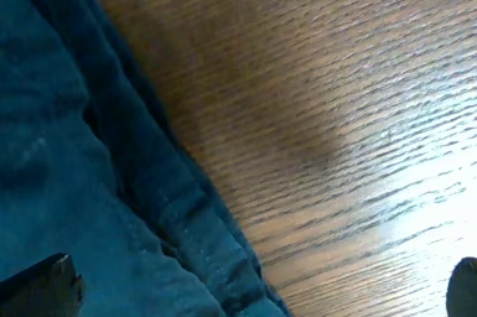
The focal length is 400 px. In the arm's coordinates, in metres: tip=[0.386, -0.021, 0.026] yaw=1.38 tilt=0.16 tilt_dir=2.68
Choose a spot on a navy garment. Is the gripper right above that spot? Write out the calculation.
Navy garment: pixel (31, 166)
Where the gripper would land: (258, 209)
Offset right in the image ≈ -0.068 m
Offset up in the image ≈ 0.018 m
Image right, in the arm's axes = (cos(yaw), sin(yaw)) = (cos(1.38), sin(1.38)) = (0.190, 0.982)
Image up, in the arm's axes = (-sin(yaw), cos(yaw)) = (-0.982, 0.190)
Move = offset right * image right + offset up * image up = -0.068 * (0.190, 0.982) + 0.018 * (-0.982, 0.190) = (-0.031, -0.063) m
New position = tip + move = (0.386, -0.021) + (-0.031, -0.063) = (0.355, -0.084) m
Distance to move = sqrt((-0.031)^2 + (-0.063)^2) = 0.070 m
Lined up (within 0.02 m)? 0.070 >= 0.02, so no
